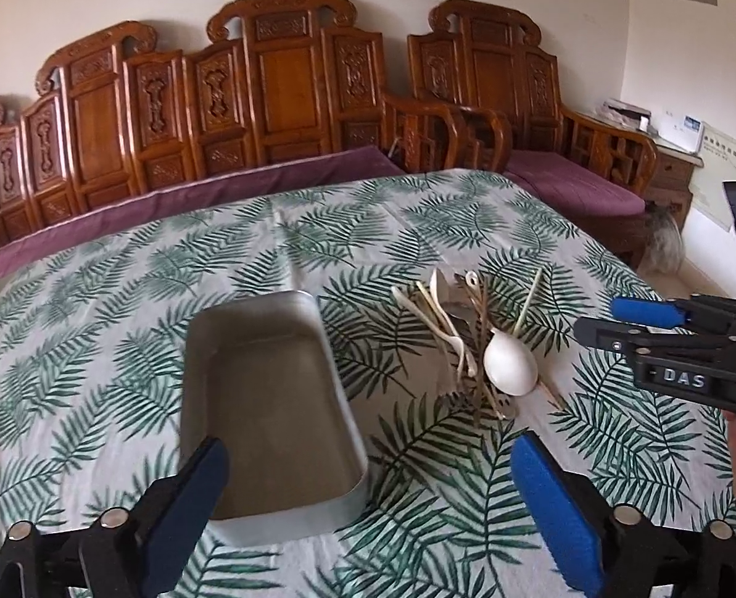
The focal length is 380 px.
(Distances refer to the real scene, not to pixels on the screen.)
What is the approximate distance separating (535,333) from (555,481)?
32.7cm

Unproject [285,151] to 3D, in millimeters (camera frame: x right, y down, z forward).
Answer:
(-284, -519, 1238)

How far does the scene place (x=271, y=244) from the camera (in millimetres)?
539

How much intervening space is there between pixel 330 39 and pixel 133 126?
0.744m

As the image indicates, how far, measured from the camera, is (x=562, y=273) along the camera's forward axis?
0.474 metres

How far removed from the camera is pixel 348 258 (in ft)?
1.637

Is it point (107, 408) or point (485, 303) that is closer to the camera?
point (107, 408)

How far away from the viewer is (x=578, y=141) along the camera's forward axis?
1.322m

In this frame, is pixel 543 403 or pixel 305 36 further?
pixel 305 36

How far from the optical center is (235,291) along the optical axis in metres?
0.445

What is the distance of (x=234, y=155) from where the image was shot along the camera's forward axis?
119.6cm

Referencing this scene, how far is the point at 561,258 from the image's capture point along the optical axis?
20.02 inches

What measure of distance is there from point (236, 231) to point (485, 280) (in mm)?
385

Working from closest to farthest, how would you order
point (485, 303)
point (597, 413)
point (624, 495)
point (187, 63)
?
point (624, 495), point (597, 413), point (485, 303), point (187, 63)

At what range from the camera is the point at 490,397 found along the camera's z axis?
1.017 feet

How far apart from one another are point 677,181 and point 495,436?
1.679m

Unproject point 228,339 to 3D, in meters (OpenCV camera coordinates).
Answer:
(-0.138, 0.038, 0.356)

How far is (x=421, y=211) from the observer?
619 millimetres

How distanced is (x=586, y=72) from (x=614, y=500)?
6.385ft

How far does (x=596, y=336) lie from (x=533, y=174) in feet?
3.383

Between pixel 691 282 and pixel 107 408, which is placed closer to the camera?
pixel 107 408

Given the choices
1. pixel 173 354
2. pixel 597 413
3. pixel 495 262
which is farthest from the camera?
pixel 495 262

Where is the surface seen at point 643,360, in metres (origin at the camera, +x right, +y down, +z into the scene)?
(0.135, 0.027, 0.149)
